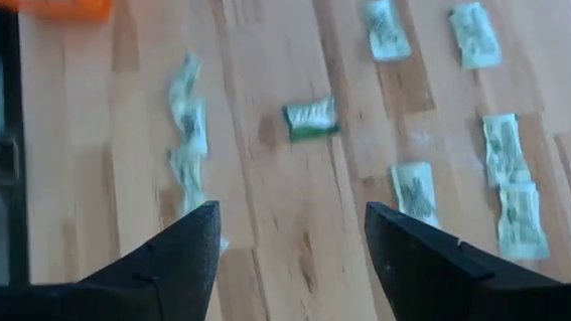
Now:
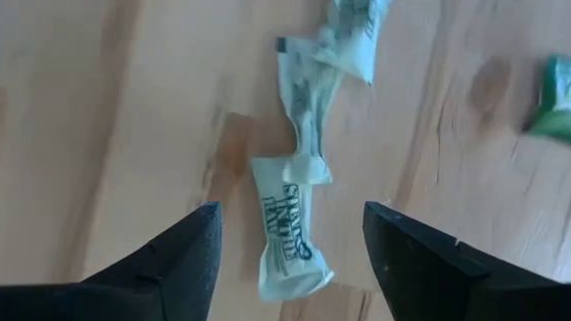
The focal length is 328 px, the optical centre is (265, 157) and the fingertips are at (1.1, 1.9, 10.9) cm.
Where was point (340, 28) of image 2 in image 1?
[186, 139]
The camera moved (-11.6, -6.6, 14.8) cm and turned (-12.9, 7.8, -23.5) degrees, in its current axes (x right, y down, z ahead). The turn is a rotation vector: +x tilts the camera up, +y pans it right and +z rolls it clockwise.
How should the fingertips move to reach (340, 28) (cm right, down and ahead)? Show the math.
Match in image 1: (186, 139)
Lens distortion: small
Without the rotation = (186, 139) rotated by (12.9, -7.8, 23.5) degrees = (164, 19)
Shift in x = 164 - 340 = -176 px
Pixels from centre = 164 - 265 = -101 px
Depth = (focal length × move right - pixels from centre × move ahead) / shift = (328 × (-11.6) - (-101) × 14.8) / (-176) = (-3804.8 - (-1494.8)) / (-176) = -2310 / (-176) = 13.1 cm
Right of the camera = (x - centre x) × depth / focal length = (340 - 265) × 13.1 / 328 = 3.0 cm
Down from the camera = (y - centre y) × depth / focal length = (28 - 157) × 13.1 / 328 = -5.2 cm
From the fingertips = (right, down, depth) - fingertips = (3.0, -5.2, 13.1) - (1.1, 1.9, 10.9) = (1.9, -7.1, 2.2) cm
Between the fingers? no
